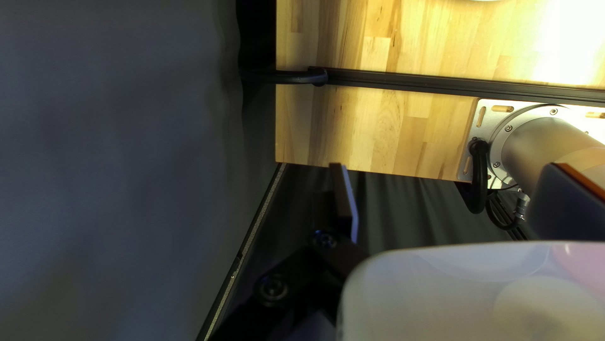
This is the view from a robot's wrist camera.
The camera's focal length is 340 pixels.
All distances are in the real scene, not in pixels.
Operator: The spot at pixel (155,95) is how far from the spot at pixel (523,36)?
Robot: 17.8 inches
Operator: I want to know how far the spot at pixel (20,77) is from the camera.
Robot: 9.3 inches
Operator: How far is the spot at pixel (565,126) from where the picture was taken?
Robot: 15.4 inches
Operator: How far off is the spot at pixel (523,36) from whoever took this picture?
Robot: 16.5 inches
